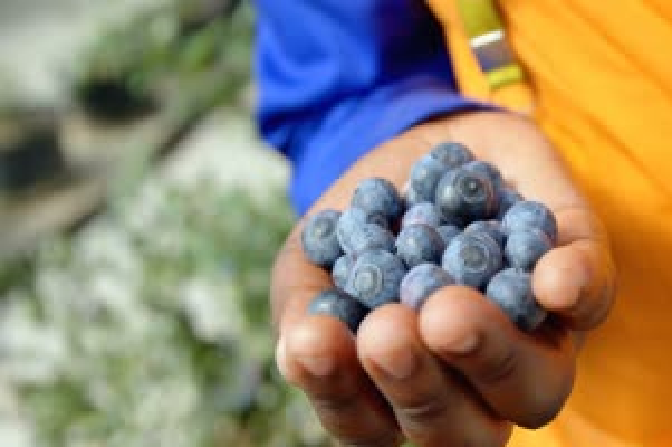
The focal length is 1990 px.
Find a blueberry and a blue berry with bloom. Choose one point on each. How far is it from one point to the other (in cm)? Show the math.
Blueberry: pixel (472, 260), depth ≈ 49.2 cm
Blue berry with bloom: pixel (465, 197), depth ≈ 50.7 cm
Difference in the image plane ≈ 1.6 cm
Depth difference = 50.7 - 49.2 = 1.5 cm
Total distance = √(difference in the image plane² + depth difference²) = √(1.6² + 1.5²) = 2.2 cm
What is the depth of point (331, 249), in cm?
50.6
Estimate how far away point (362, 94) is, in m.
0.616
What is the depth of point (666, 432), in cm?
55.5
